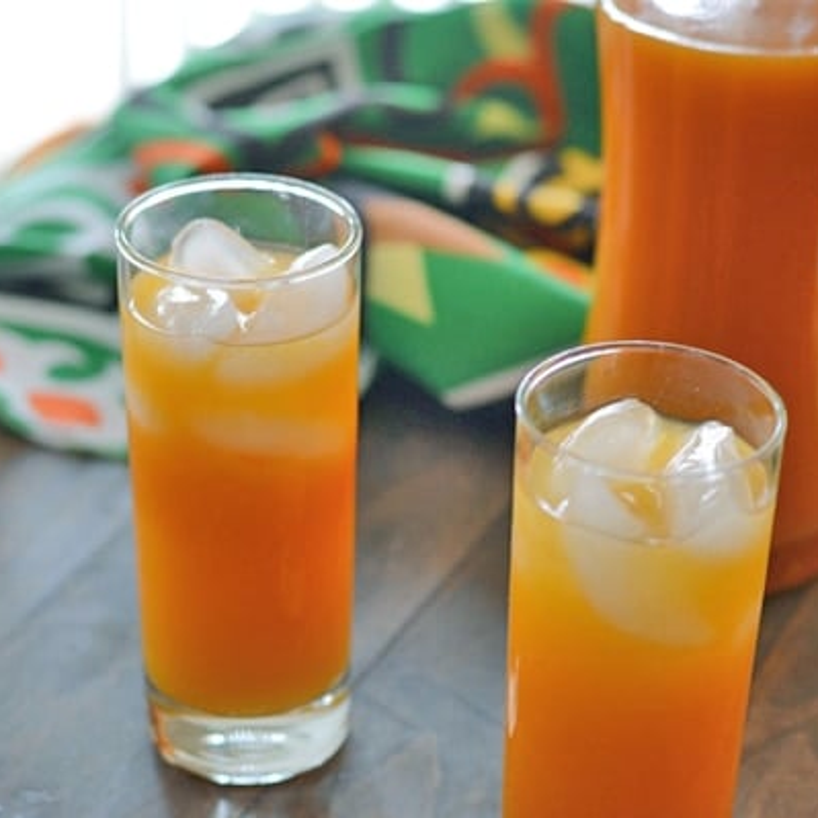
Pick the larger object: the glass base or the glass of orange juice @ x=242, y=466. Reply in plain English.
The glass of orange juice is the bigger object.
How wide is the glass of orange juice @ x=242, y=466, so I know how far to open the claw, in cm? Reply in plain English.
It measures about 5.6 centimeters.
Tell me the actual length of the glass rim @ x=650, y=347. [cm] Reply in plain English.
About 6.5 centimeters, I think.
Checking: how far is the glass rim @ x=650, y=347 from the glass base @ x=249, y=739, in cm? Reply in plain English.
Looks like 14.9 centimeters.
